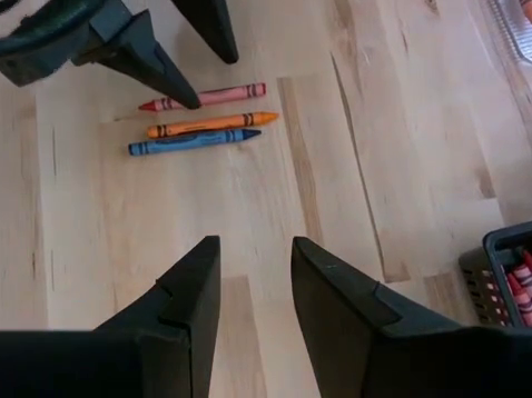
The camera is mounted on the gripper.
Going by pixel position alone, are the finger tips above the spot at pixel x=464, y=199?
No.
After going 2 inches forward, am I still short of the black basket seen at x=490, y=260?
Yes.
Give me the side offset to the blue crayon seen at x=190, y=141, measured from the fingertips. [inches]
1.4 inches to the left.
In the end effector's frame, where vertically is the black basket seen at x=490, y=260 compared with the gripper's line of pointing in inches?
1.6 inches down.
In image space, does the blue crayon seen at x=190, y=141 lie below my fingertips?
No.
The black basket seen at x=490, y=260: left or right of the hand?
Right.
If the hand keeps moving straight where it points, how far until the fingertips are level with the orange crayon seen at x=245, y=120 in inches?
About 6.2 inches.
